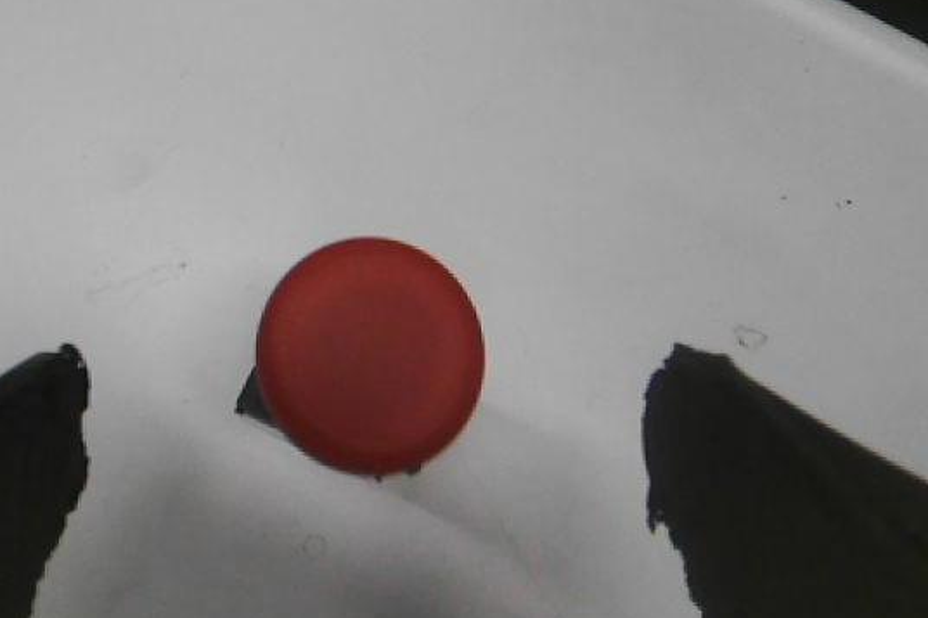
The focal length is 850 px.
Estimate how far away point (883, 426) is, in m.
0.23
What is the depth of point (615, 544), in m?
0.21
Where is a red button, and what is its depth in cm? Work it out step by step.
Location: (371, 352)
Opposite edges: (288, 273), (452, 437)
Span in pixels = sqrt((452 - 288)^2 + (437 - 273)^2) = 232 px
Real span ≈ 3.8 cm
Depth = focal length * real span / span in pixels = 850 * 3.8 / 232 = 13.9 cm
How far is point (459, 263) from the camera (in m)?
0.23
